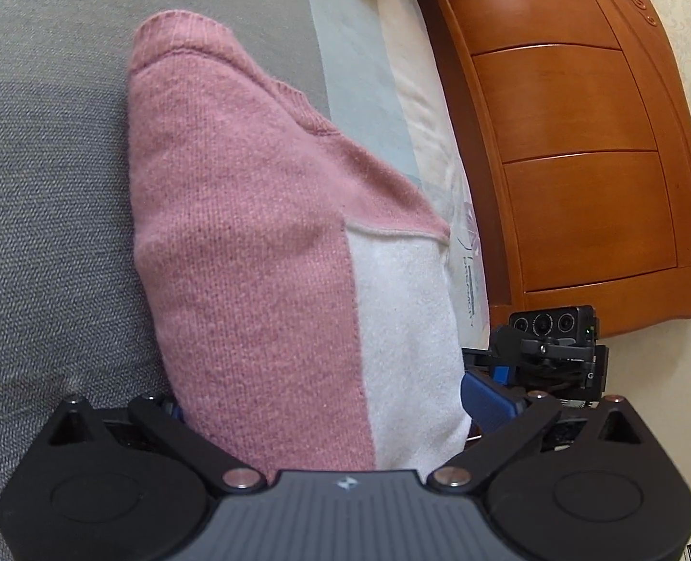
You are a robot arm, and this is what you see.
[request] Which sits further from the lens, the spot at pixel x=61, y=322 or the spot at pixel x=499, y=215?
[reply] I'd go with the spot at pixel x=499, y=215.
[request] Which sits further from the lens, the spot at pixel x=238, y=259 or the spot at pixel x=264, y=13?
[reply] I'd go with the spot at pixel x=264, y=13.
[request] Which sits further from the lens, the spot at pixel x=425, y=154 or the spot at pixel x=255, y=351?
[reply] I'd go with the spot at pixel x=425, y=154.
